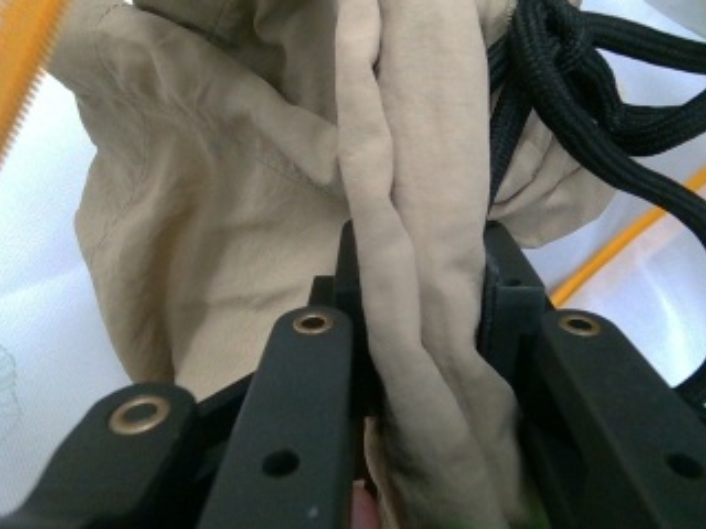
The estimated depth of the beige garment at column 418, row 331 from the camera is 7.5cm.
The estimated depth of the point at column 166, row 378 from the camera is 14.4cm.
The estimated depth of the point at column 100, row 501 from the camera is 4.9cm.
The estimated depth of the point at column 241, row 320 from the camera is 12.9cm.
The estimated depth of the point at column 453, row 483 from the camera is 7.2cm.
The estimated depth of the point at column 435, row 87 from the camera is 7.6cm.
